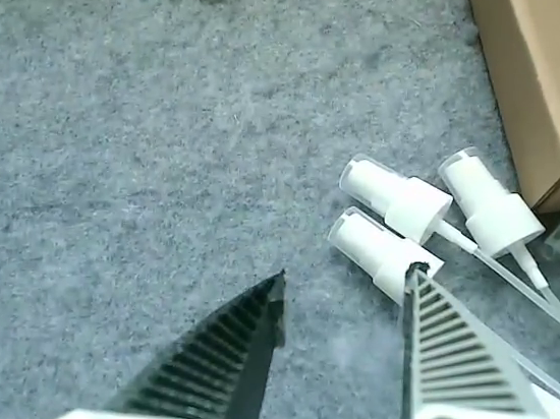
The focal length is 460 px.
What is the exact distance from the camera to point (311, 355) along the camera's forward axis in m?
0.177

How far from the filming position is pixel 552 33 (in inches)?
6.32

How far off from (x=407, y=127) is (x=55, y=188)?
166mm

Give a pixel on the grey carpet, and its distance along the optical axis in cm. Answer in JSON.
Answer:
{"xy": [156, 130], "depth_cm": 22.4}

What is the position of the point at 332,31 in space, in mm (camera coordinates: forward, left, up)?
(226, -26, 87)

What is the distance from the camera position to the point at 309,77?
0.219 metres

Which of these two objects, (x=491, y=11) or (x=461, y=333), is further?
(x=491, y=11)

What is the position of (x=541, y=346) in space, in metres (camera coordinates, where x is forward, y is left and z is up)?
(0.164, -0.095, -0.050)

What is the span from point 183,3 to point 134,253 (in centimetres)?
13.6

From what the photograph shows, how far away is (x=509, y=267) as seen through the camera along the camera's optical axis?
0.172m

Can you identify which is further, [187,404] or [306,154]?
[306,154]

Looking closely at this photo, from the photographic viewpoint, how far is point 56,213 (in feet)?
0.718

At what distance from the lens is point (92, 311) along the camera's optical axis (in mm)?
199

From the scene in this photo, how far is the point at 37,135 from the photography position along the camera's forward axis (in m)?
0.236

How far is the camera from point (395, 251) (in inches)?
6.48

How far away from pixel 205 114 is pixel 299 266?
89 millimetres

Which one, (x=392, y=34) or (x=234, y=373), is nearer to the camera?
(x=234, y=373)

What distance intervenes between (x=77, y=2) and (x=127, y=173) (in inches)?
4.49
